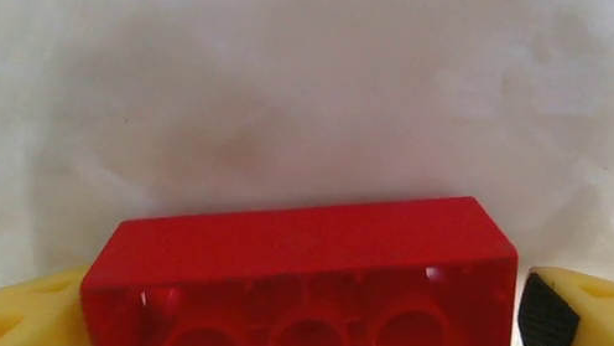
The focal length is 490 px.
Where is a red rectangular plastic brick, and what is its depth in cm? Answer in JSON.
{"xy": [353, 304], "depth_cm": 7.6}
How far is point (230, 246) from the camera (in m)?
0.08
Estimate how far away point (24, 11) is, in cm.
8.0
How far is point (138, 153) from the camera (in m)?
0.09
